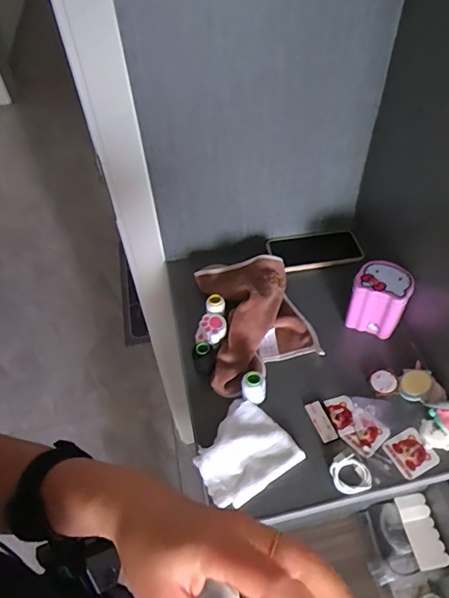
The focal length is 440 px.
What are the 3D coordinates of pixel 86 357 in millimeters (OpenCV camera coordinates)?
(-422, 183, 1384)

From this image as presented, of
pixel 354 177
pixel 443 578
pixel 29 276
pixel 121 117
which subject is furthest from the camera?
pixel 29 276

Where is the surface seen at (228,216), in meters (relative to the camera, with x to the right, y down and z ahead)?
(0.007, -0.134, 0.738)

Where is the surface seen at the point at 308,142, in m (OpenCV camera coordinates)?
(0.125, -0.228, 0.658)

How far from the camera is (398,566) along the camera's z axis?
21.69 inches

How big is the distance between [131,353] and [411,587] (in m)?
1.03

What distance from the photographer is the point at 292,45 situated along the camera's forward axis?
1.807 ft

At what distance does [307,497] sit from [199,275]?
37.0 cm

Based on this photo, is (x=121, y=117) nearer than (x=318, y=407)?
No

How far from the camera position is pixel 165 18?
516 millimetres

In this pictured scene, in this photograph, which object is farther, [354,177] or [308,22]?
[354,177]

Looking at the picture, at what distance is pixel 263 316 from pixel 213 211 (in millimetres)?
199

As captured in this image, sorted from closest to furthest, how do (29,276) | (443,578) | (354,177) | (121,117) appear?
(443,578) → (354,177) → (121,117) → (29,276)

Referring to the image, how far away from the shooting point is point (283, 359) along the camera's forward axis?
25.35 inches

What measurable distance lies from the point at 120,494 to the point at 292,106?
1.741ft

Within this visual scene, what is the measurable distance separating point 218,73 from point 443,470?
57.0 centimetres

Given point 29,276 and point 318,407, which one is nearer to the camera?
point 318,407

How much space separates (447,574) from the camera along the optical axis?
0.53 metres

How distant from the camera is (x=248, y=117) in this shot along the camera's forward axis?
1.997 feet

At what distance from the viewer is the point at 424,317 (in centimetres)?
62.7

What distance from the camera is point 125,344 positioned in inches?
55.85

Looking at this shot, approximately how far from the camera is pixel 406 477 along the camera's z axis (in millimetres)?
526

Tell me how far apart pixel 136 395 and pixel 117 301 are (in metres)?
0.35
